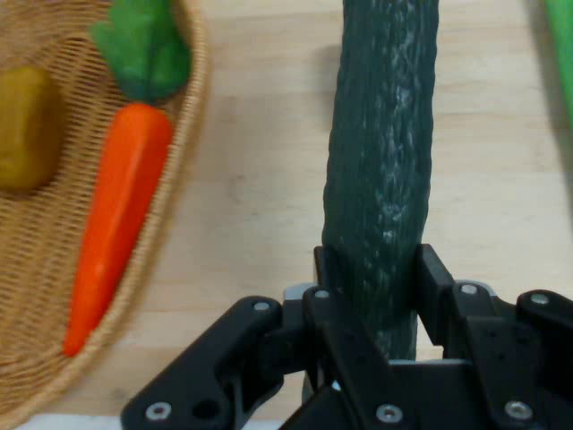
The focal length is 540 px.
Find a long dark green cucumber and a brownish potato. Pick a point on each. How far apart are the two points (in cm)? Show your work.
Long dark green cucumber: pixel (385, 152), depth: about 17.7 cm
Brownish potato: pixel (27, 126), depth: about 37.9 cm
Offset in the image plane: about 21.6 cm
Depth offset = 37.9 - 17.7 = 20.2 cm
Distance = sqrt(offset in the image plane^2 + depth offset^2) = sqrt(21.6^2 + 20.2^2) = 29.6 cm
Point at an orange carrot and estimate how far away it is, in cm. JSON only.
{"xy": [116, 216], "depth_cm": 35.6}
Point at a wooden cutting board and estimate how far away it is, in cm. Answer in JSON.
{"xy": [260, 179], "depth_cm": 39.3}
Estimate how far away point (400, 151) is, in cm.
17.7
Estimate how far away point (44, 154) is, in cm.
39.3
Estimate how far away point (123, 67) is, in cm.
38.6
